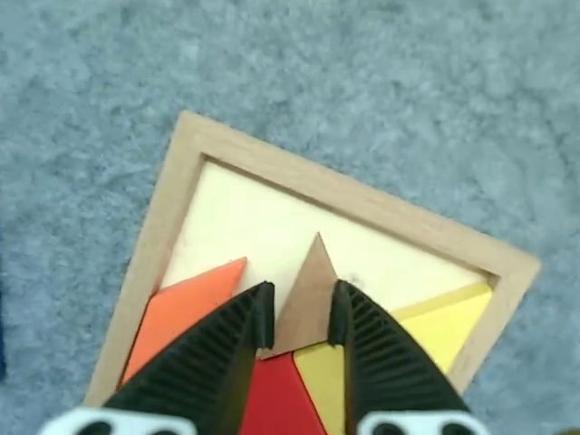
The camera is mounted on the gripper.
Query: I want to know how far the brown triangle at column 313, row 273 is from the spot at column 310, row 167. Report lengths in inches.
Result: 1.4 in.
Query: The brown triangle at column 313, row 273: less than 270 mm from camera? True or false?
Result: True.
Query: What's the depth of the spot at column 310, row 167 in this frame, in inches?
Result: 4.9 in.
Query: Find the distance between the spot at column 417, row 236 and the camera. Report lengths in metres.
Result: 0.127 m.
